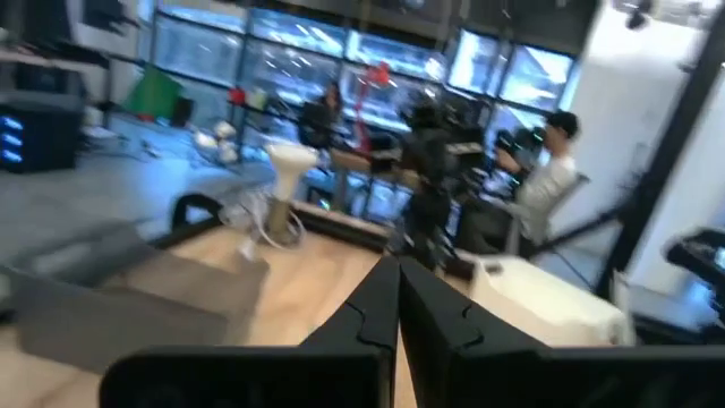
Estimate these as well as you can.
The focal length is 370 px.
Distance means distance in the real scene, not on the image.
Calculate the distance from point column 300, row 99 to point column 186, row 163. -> The distance is about 1.54 meters.
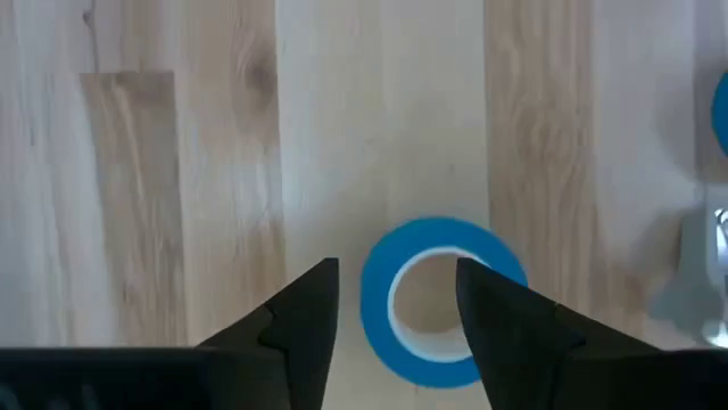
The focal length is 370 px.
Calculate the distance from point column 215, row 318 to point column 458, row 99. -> The distance is about 0.14 meters.
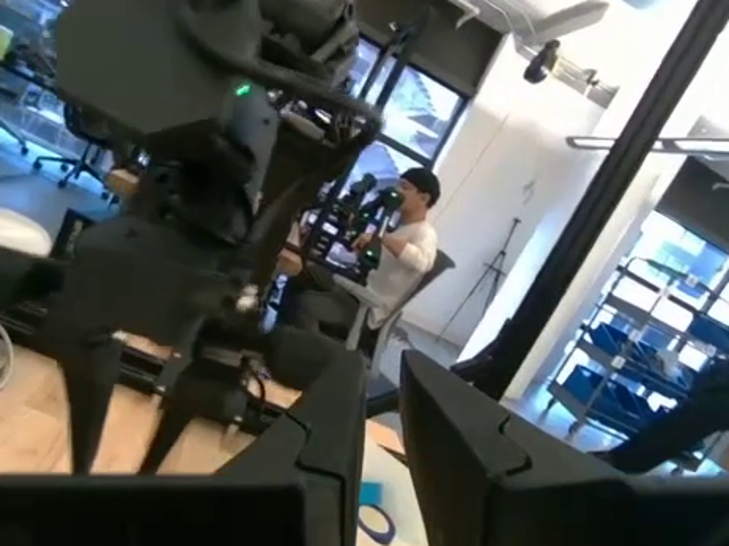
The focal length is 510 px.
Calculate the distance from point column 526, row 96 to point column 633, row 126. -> The distance is about 3.91 meters.
